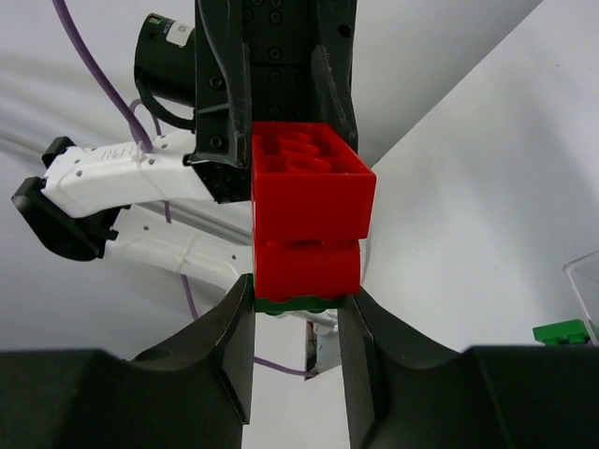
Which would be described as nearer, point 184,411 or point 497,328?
point 184,411

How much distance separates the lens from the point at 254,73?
19.6 centimetres

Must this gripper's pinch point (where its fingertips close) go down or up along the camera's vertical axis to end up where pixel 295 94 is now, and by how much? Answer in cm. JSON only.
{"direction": "up", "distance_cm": 9.5}

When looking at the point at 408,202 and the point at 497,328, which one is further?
the point at 408,202

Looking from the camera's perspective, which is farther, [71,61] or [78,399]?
[71,61]

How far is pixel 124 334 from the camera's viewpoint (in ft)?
5.090

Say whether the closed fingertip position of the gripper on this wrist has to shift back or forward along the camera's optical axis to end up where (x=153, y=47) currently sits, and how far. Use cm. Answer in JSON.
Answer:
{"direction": "forward", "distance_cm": 10.4}

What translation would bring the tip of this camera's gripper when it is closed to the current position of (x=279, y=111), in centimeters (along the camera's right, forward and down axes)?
(-1.2, 5.3, -8.6)

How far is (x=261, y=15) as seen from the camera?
0.623 feet

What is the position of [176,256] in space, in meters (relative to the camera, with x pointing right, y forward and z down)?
(-0.168, 0.475, 0.036)

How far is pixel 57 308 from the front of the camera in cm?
140.6

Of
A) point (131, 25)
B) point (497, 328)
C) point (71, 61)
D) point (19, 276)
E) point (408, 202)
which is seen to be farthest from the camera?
point (19, 276)

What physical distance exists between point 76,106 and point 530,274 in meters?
0.851

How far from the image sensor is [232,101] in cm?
13.6

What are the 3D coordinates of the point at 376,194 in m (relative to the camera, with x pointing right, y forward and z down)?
(0.123, 0.645, -0.061)

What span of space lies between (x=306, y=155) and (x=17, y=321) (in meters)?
1.844

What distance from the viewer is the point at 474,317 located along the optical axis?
38.3 centimetres

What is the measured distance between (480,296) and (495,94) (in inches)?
10.78

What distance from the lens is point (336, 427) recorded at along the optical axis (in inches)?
19.47

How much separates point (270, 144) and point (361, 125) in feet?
2.194

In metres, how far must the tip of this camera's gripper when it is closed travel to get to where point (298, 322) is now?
0.574

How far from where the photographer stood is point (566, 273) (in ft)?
0.860

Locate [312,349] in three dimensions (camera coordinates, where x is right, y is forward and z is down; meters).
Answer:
(0.010, 0.611, 0.200)

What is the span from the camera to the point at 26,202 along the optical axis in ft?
1.224

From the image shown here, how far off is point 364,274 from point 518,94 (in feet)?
1.051

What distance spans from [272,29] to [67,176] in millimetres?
289

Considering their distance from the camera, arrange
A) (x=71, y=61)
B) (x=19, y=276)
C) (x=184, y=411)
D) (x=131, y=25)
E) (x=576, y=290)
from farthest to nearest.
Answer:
(x=19, y=276) → (x=71, y=61) → (x=131, y=25) → (x=576, y=290) → (x=184, y=411)
